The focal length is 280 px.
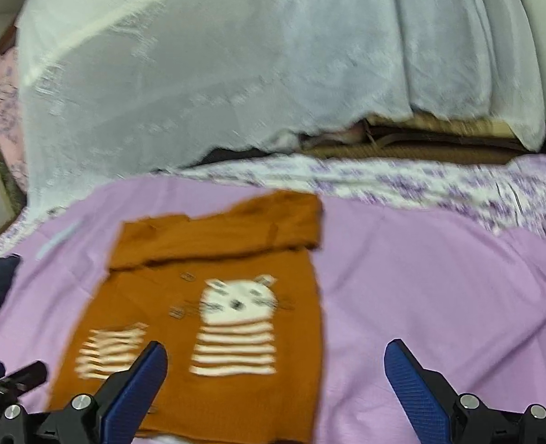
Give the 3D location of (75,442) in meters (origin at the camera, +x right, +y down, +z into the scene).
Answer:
(-0.051, 0.052, 0.040)

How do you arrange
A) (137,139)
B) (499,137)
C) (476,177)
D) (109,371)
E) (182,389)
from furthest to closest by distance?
(137,139) → (499,137) → (476,177) → (109,371) → (182,389)

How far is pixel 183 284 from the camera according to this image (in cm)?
32.7

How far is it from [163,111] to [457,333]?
0.91 m

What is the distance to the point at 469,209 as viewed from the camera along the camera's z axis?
36.4 cm

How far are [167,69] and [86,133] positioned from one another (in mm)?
404

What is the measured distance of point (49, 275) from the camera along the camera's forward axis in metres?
0.40

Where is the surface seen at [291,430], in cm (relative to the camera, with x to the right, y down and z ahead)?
(1.3, 14.2, 15.3)

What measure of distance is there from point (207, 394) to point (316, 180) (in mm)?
430

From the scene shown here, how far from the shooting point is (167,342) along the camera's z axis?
240 mm

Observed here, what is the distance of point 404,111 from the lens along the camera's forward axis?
1.930 ft

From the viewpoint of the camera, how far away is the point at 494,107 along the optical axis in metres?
0.54

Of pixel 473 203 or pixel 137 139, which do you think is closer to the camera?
pixel 473 203

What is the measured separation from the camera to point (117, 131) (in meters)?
0.84

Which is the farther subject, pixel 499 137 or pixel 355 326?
pixel 499 137

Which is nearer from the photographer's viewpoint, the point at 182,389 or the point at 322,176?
the point at 182,389

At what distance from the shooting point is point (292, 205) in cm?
44.5

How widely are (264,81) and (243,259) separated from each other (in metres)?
0.55

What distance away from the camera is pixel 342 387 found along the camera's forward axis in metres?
0.18

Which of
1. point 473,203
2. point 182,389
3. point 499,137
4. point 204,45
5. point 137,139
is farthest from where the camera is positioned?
point 137,139

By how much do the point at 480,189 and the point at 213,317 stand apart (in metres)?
0.47

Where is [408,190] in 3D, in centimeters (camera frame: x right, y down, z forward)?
(22.8, -6.0, 43.6)

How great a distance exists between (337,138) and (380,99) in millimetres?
163
